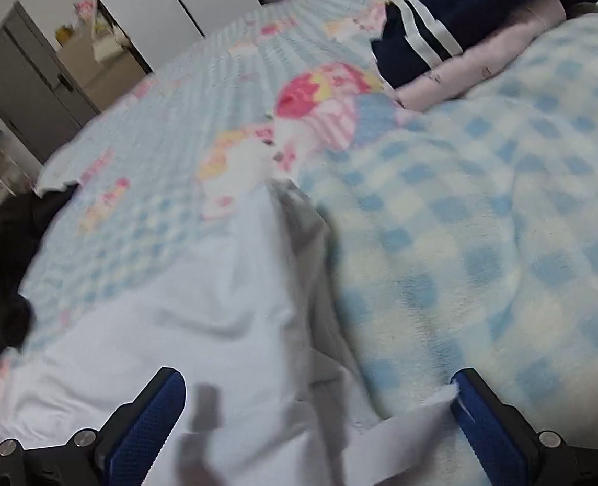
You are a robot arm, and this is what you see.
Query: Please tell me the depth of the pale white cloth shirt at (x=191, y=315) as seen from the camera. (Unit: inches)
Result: 5 in
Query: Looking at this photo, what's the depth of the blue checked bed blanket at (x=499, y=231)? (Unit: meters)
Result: 0.11 m
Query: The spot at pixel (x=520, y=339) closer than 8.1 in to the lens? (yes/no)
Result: yes
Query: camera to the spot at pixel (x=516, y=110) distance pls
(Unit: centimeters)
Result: 14 cm
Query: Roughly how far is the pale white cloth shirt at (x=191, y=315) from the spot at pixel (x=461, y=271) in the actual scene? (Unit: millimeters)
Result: 115 mm
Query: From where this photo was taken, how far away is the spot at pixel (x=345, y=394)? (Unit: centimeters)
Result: 10 cm
